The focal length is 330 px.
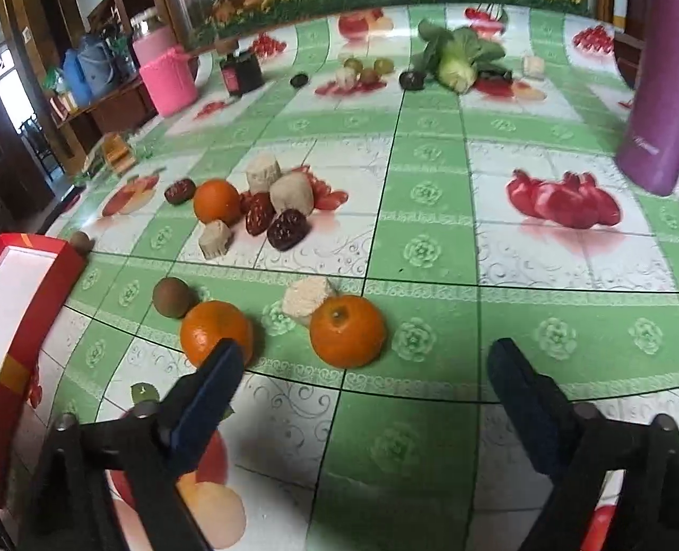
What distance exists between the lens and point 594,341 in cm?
11.7

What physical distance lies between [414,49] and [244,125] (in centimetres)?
28.5

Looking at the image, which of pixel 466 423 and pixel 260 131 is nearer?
pixel 466 423

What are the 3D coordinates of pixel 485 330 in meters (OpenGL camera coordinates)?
(0.065, -0.026, -0.136)

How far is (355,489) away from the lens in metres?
0.10

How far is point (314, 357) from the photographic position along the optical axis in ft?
0.48

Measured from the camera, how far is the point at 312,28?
43.1 centimetres

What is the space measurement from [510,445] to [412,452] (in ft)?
0.12

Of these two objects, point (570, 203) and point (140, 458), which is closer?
point (140, 458)

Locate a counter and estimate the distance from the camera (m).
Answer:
(421,180), 0.207 m

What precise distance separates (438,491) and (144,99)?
163.5 cm

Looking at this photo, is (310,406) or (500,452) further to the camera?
(310,406)

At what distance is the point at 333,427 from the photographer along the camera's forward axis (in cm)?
12.2

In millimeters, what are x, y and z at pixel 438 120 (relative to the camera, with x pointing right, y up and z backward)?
(86, 137, -255)

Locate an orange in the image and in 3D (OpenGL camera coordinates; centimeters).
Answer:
(348, 331), at (0.3, -2.1, -12.4)

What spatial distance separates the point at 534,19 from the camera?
12.20 inches

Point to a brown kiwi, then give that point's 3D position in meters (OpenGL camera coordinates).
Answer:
[173, 296], at (-0.091, -0.013, -0.163)

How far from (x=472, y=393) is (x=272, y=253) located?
13.3 centimetres

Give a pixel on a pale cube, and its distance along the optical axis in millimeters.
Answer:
(310, 296), 149 millimeters

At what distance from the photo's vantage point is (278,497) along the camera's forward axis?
0.11m

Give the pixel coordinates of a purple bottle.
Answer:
[673,79]

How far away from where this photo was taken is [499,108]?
0.26 m
